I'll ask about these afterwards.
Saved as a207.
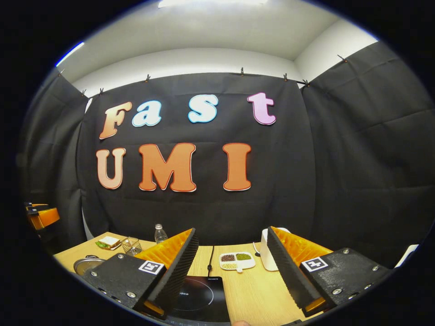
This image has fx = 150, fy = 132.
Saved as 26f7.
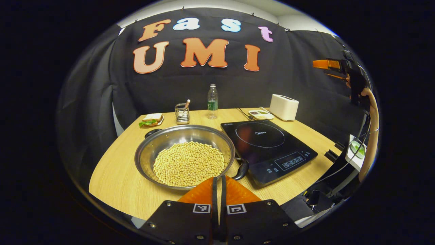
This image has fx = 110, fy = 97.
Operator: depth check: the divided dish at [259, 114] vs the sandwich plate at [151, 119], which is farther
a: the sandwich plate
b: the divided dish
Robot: b
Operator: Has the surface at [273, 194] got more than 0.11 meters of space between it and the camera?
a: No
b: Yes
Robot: b
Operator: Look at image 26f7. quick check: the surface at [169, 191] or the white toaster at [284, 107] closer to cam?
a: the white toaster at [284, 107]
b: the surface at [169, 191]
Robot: b
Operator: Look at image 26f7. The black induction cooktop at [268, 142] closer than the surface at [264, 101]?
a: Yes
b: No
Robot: a
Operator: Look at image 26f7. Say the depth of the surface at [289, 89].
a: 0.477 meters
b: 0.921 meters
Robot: b
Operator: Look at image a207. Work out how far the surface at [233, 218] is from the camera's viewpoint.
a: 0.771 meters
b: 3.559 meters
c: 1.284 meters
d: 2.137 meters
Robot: a
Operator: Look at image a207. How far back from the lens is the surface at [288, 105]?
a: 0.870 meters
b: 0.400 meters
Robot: a
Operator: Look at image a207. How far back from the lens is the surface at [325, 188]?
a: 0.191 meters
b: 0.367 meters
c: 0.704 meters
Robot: c
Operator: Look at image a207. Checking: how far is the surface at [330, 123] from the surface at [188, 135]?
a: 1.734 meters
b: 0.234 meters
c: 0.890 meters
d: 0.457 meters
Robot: c
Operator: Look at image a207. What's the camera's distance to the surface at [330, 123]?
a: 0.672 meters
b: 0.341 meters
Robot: a
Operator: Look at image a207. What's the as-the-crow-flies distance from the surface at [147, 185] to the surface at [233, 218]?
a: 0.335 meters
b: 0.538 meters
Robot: b
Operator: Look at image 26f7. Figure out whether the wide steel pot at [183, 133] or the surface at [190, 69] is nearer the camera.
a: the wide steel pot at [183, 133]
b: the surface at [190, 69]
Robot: a
